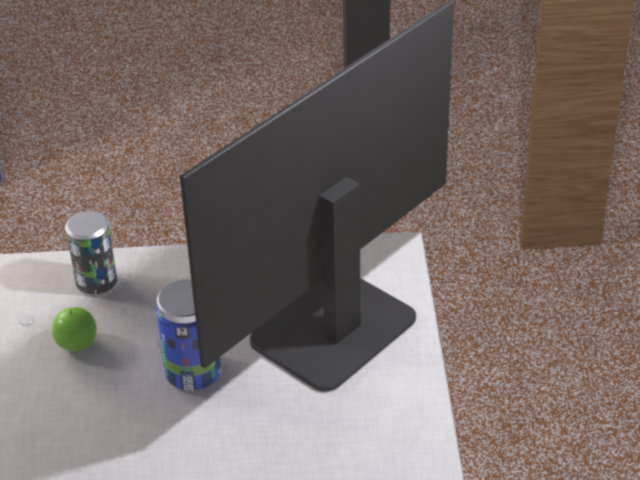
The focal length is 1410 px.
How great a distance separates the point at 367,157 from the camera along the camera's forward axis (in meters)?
1.99

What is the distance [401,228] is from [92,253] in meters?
1.46

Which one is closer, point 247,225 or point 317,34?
point 247,225

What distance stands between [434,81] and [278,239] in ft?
1.13

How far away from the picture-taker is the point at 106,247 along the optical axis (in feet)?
7.08

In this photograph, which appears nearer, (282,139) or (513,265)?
(282,139)

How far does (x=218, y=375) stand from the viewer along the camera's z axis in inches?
80.82

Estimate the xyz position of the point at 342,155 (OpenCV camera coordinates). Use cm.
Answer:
(3.1, -11.6, 193.8)

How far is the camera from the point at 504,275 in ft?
11.02

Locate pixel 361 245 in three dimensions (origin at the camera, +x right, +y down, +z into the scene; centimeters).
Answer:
(6.1, 0.8, 208.1)

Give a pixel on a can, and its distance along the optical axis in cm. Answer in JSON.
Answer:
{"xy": [91, 252], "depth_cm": 214.6}

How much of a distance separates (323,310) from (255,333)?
11.7 centimetres

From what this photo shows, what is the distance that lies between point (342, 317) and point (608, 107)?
131.6 centimetres

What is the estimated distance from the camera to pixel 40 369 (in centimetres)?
208.6

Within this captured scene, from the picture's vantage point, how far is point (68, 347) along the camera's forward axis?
2.08 meters

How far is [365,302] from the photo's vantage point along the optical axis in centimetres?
216.5

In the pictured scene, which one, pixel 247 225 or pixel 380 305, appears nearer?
pixel 247 225

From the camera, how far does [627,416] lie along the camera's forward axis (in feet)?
9.87
